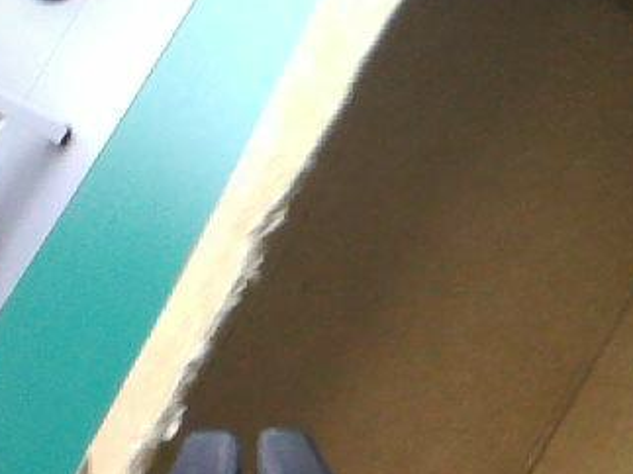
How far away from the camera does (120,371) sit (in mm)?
609

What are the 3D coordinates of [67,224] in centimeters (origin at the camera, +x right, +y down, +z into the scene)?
(-18.2, -0.9, 69.8)

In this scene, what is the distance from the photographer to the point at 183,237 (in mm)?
615

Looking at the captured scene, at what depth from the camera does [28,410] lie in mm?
655

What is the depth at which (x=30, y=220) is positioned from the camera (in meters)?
2.267

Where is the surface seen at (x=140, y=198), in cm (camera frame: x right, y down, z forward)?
(-12.1, -2.6, 65.7)

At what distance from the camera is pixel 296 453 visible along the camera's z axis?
0.354 feet

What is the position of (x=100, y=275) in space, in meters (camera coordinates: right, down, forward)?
(-0.148, 0.026, 0.654)

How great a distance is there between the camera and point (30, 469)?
63.2 centimetres

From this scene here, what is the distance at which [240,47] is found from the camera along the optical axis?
64.6 cm

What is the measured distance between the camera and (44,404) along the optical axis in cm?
64.6

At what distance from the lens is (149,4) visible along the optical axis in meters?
2.288
